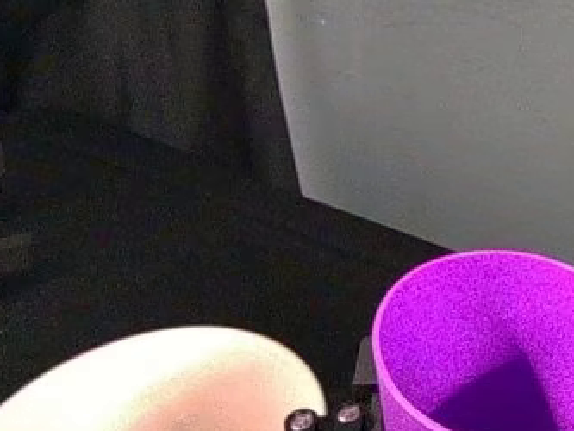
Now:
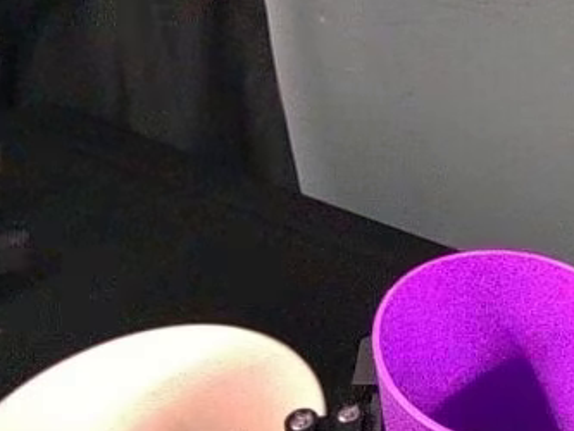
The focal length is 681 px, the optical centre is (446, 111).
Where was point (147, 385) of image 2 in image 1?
[148, 386]
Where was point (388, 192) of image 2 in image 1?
[388, 193]
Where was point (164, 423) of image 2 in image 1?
[165, 424]
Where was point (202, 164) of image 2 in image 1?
[203, 166]
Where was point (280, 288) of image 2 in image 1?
[280, 290]
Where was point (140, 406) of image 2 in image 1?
[141, 407]
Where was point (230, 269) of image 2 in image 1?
[230, 271]
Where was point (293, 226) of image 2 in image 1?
[294, 228]
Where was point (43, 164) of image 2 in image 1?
[45, 165]
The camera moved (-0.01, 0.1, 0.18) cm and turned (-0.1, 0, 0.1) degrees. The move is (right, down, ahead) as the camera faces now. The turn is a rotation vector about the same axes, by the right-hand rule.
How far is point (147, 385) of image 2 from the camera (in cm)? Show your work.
Match in image 1: (148, 386)
Lens distortion: small
With the camera's turn undone = (148, 386) rotated by (0.1, 0, -0.1) degrees = (149, 385)
Disparity in x = 149 - 147 = 2 px, too small to triangulate
Depth by eye ≈ 30.1 cm
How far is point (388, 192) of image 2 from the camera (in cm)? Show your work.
Match in image 1: (388, 193)
Lens distortion: small
With the camera's turn undone = (388, 193) rotated by (0.1, 0, -0.1) degrees = (388, 192)
Disparity in x = 388 - 388 = 0 px, too small to triangulate
Depth by eye ≈ 96.2 cm
